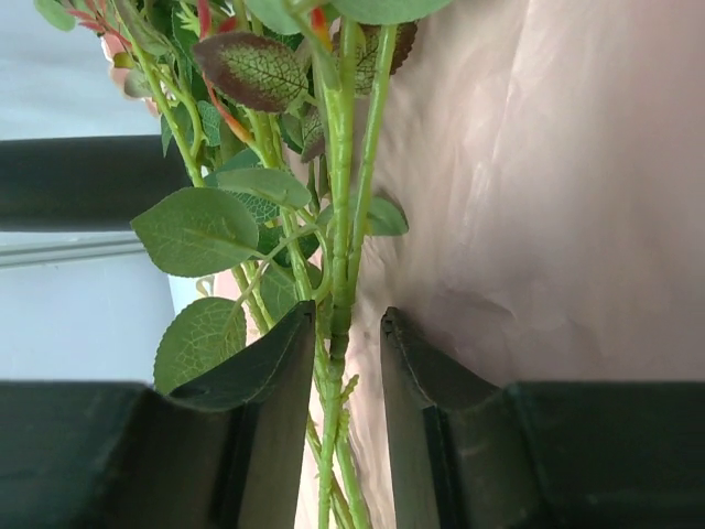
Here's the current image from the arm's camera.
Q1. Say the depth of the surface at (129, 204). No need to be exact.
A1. Around 16 inches.

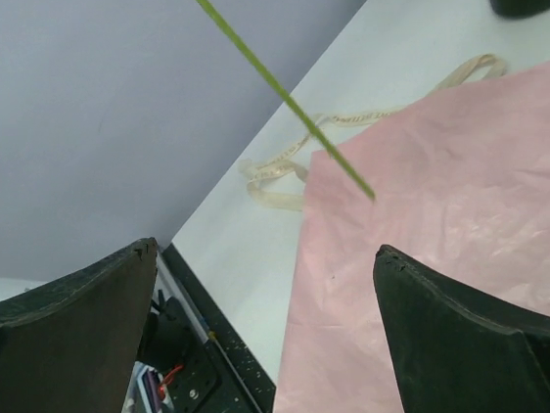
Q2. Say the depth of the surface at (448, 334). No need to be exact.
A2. Around 3 inches.

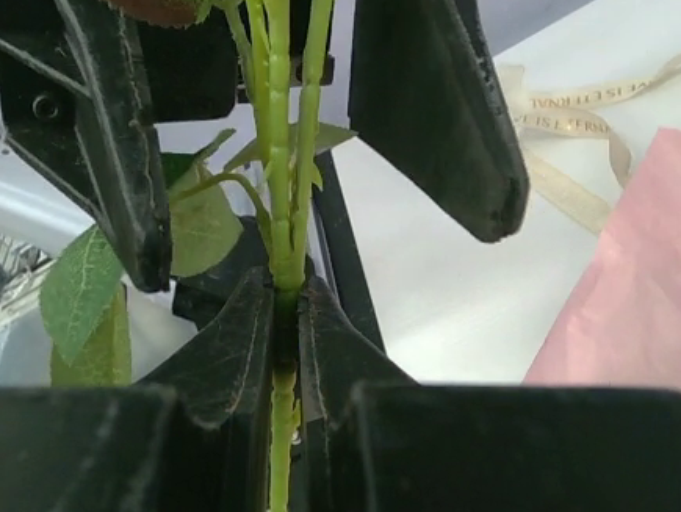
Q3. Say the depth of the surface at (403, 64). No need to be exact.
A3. Around 6 inches.

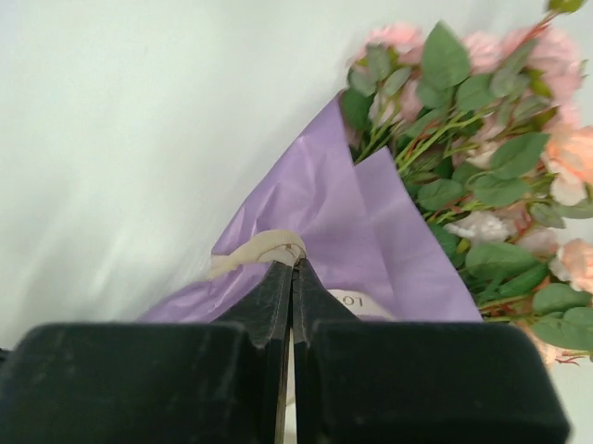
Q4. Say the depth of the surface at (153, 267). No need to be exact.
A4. Around 14 inches.

